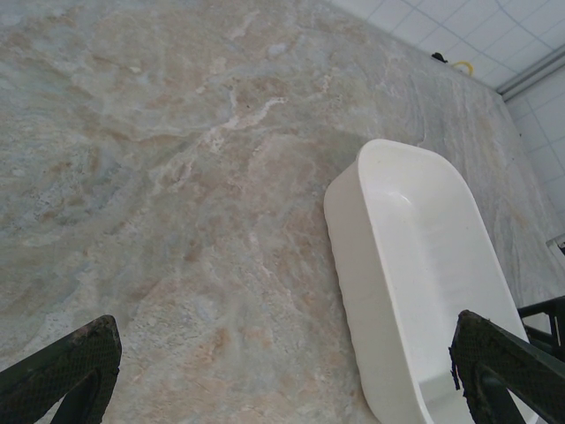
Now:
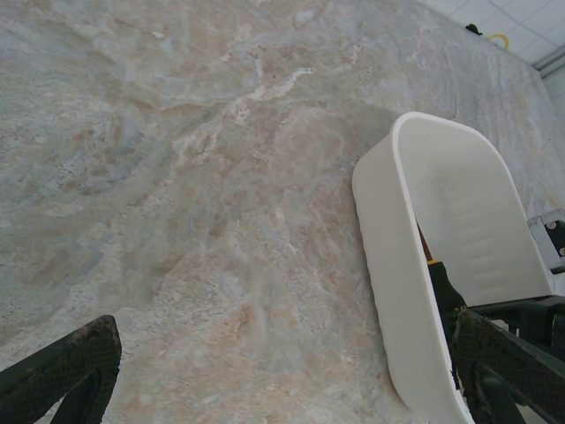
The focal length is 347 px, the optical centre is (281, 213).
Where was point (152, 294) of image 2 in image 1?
[127, 320]
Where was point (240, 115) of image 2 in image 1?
[215, 144]
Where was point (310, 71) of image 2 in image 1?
[282, 100]
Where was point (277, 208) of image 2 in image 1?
[251, 233]
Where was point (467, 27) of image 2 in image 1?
[433, 56]
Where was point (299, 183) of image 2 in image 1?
[272, 207]
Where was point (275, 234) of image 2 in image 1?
[249, 258]
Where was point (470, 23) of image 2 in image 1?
[436, 52]
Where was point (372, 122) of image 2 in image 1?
[342, 147]
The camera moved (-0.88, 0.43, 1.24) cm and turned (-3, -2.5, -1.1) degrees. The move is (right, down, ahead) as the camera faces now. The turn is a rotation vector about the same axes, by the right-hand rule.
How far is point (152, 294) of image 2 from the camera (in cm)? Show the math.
In image 1: (127, 320)
Lens distortion: small
Without the rotation = (127, 320) rotated by (3, 2.5, 1.1) degrees = (145, 296)
Parallax in x = 145 - 152 = -7 px, too small to triangulate
Depth by eye: about 20.0 cm
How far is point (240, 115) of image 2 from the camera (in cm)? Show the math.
In image 1: (215, 144)
Lens distortion: small
Without the rotation = (215, 144) rotated by (3, 2.5, 1.1) degrees = (231, 124)
Parallax in x = 231 - 240 = -9 px, too small to triangulate
Depth by eye: about 27.7 cm
